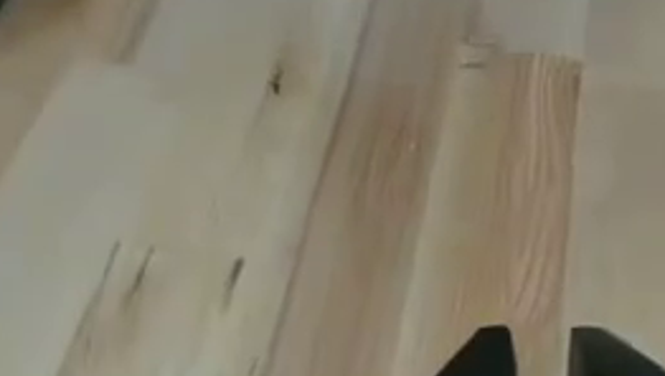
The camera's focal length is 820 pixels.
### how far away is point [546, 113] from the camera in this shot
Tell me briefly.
Its depth is about 268 mm.

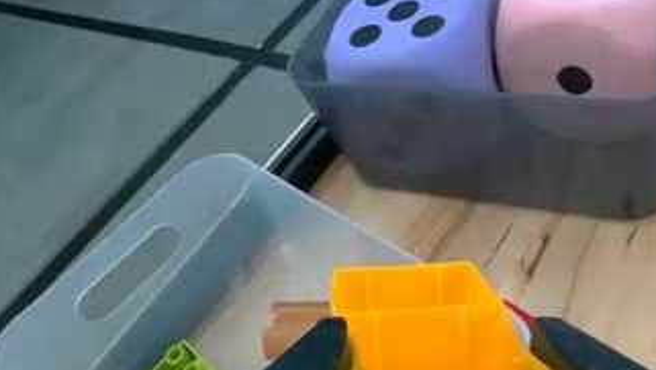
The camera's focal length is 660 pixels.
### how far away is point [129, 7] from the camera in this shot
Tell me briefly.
Its depth is about 2888 mm.

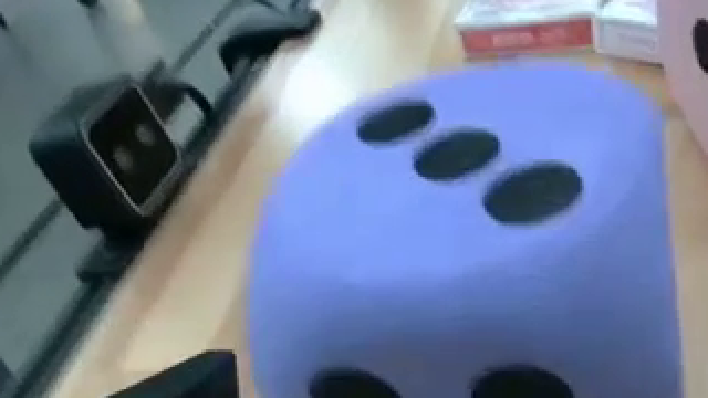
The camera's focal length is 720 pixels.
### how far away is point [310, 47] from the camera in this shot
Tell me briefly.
Its depth is about 414 mm.

